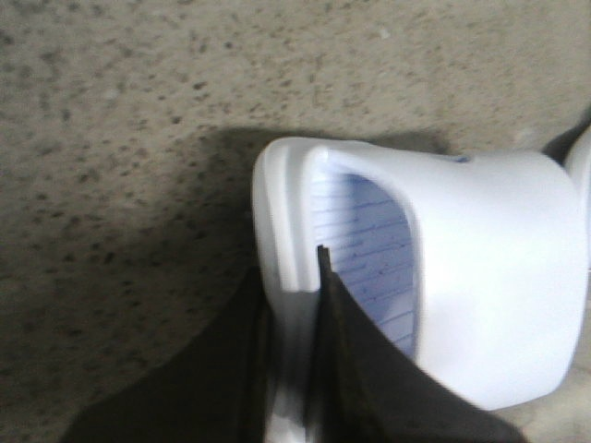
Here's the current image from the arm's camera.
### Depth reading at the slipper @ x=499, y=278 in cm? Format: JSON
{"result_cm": 16.6}

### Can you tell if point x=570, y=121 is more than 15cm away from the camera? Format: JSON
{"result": true}

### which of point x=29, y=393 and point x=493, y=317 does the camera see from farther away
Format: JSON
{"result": "point x=493, y=317"}

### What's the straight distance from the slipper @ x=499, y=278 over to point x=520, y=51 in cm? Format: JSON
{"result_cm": 16.4}

